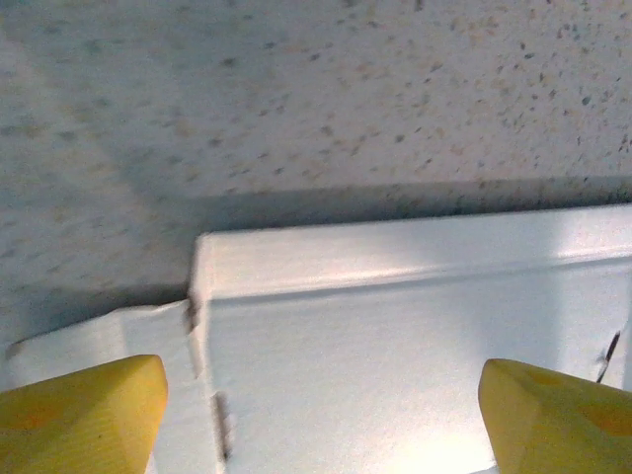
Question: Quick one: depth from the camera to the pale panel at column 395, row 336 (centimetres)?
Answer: From the lens, the pale panel at column 395, row 336 is about 16.4 cm away.

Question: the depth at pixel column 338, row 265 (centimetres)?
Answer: Pixel column 338, row 265 is at a depth of 14.5 cm.

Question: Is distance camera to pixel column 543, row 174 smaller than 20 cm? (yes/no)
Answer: yes

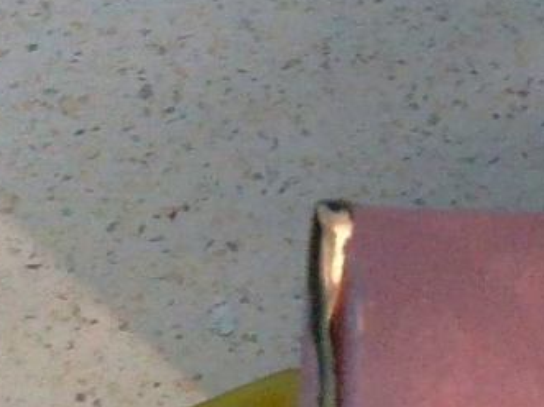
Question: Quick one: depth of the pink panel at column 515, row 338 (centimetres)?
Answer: From the lens, the pink panel at column 515, row 338 is about 4.2 cm away.

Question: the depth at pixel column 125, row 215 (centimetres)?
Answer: Pixel column 125, row 215 is at a depth of 18.2 cm.

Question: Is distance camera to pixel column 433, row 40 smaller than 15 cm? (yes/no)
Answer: no

